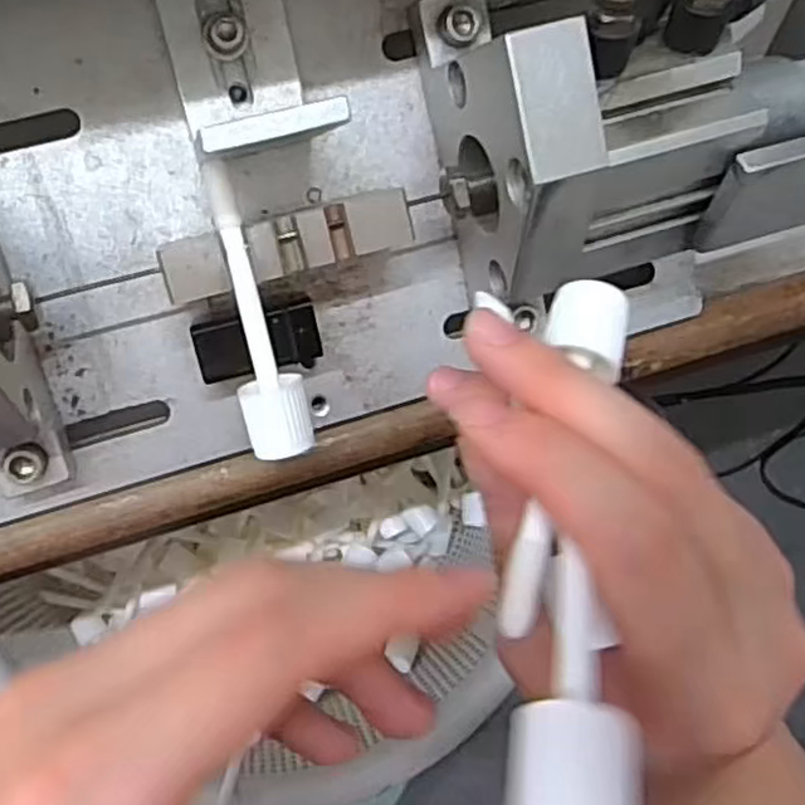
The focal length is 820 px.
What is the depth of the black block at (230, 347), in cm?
25.0
